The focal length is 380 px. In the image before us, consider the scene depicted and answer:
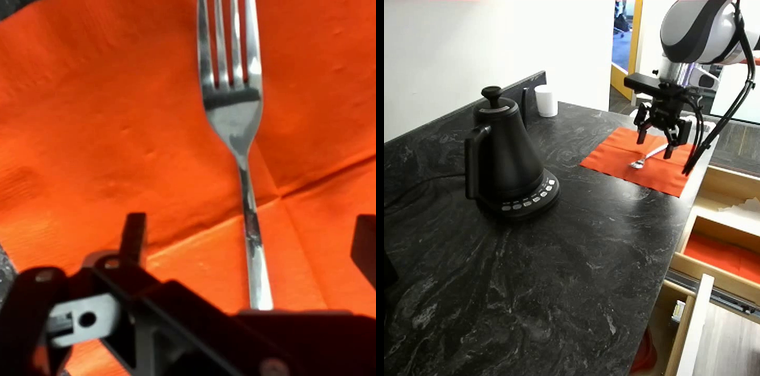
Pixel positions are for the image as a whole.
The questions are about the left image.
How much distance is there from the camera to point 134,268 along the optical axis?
11.4 centimetres

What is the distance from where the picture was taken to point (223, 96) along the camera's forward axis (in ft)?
0.55

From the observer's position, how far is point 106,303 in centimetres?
11.2

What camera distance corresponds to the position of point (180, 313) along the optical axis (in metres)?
0.09

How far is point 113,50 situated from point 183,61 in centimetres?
3.1

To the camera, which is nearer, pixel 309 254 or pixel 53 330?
pixel 53 330

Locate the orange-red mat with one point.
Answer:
[78,146]

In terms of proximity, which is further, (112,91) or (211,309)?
(112,91)

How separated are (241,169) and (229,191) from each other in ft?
0.04

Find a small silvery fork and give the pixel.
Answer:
[238,122]

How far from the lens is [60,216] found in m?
0.18

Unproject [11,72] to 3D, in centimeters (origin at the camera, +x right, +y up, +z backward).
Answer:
(-7.8, 5.1, -16.7)

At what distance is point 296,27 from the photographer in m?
0.16

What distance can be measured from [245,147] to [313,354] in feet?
0.33

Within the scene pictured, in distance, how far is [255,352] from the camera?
73mm

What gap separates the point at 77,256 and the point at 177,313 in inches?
4.17

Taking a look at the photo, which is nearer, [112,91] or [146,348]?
[146,348]

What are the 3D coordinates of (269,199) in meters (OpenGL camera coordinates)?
(0.037, -0.005, -0.174)

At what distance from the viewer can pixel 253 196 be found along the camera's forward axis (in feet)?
0.56
